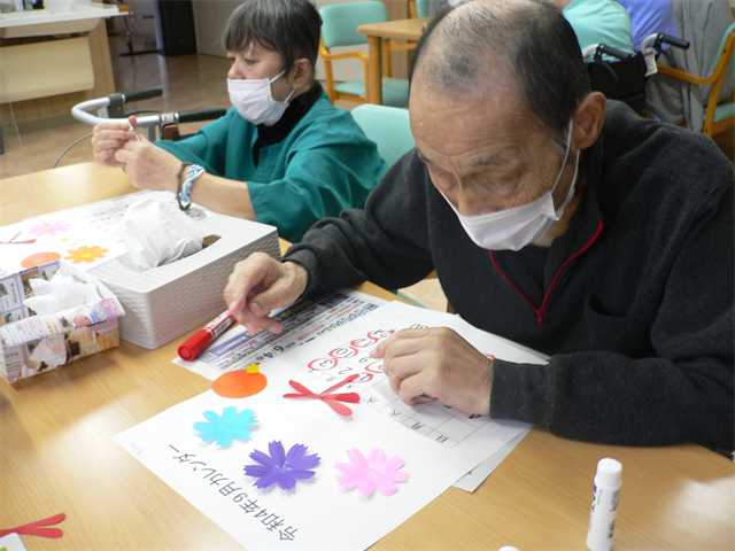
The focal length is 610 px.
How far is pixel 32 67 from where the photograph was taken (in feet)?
16.8

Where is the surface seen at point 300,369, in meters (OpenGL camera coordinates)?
(-0.10, -0.14, -0.91)

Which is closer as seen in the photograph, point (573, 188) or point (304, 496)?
point (304, 496)

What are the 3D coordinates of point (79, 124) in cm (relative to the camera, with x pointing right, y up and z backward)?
(-271, 142, -570)

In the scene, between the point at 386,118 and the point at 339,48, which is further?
the point at 339,48

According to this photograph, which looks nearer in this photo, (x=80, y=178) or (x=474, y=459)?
(x=474, y=459)

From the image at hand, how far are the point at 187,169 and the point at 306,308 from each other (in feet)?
1.99

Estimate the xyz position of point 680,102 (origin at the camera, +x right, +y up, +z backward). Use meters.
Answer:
(1.89, 1.04, -3.65)

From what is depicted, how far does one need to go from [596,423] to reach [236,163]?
136 centimetres

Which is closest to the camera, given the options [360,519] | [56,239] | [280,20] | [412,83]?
[360,519]

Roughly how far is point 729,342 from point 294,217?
0.97m

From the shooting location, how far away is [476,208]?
2.75 feet

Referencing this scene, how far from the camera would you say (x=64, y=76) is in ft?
17.6

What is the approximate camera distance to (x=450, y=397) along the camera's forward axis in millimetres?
781

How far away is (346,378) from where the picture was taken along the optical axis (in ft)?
2.89

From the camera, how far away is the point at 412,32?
12.1 ft

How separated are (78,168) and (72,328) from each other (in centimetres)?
105

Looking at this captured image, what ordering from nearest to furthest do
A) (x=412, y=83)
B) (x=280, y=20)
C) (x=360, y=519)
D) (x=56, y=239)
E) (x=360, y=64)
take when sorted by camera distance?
(x=360, y=519)
(x=412, y=83)
(x=56, y=239)
(x=280, y=20)
(x=360, y=64)

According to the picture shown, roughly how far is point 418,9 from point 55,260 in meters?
4.33

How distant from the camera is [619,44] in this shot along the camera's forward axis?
3.23 meters

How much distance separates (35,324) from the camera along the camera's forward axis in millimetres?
878

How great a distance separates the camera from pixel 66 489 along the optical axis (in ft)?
2.31

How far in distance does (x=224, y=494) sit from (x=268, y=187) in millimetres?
898
